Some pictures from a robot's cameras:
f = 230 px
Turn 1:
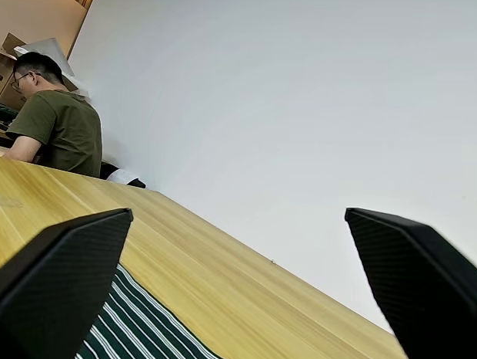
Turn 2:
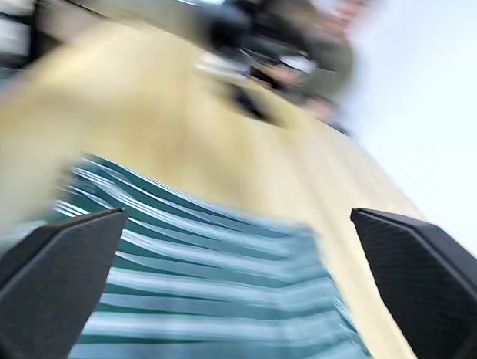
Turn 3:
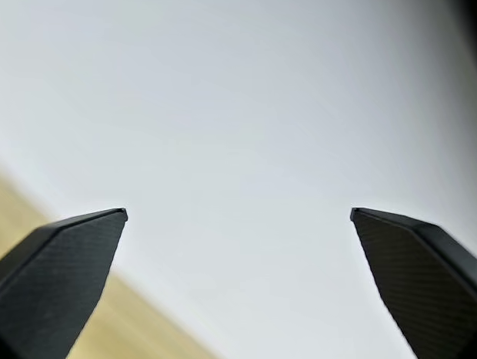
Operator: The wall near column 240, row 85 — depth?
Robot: Approximately 53.0 centimetres
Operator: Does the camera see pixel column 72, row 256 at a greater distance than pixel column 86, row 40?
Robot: No
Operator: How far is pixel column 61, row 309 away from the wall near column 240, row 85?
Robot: Approximately 53.1 centimetres
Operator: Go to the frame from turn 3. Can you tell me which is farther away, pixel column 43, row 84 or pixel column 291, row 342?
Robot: Pixel column 291, row 342
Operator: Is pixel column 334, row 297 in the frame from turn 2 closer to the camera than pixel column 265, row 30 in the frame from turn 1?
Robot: Yes
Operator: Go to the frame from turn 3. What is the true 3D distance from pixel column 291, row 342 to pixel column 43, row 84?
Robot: Approximately 84.8 centimetres
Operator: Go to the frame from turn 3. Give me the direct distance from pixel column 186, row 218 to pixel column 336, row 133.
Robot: Approximately 40.8 centimetres
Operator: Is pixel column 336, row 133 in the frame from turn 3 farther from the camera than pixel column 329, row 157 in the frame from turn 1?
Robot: No
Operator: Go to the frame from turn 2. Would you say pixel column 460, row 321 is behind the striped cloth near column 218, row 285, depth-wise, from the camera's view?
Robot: No
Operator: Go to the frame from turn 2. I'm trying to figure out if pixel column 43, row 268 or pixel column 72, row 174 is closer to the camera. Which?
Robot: Pixel column 43, row 268
